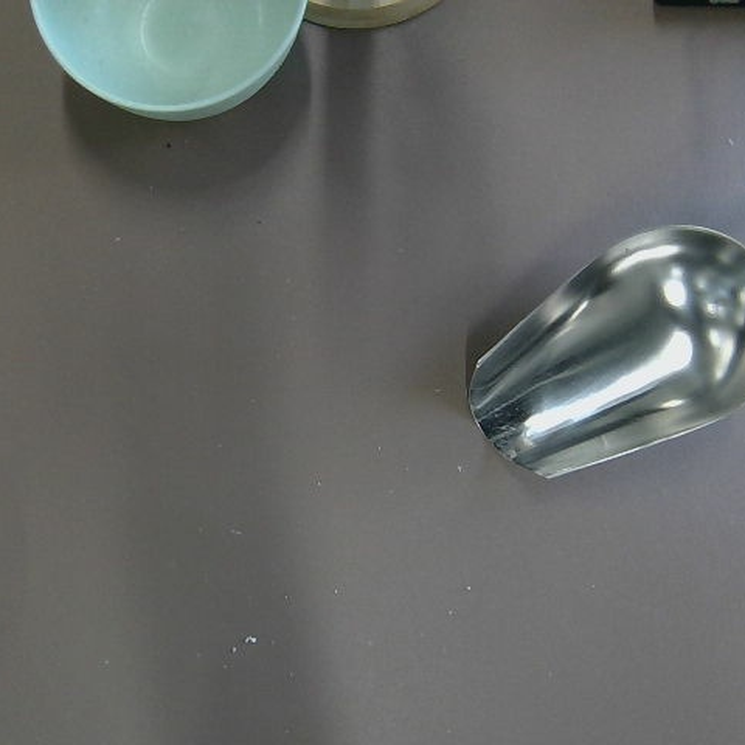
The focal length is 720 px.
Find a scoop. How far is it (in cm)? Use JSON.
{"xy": [661, 334], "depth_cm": 35.3}
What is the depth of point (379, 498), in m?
0.381
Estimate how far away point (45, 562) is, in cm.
38.8
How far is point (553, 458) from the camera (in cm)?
36.5
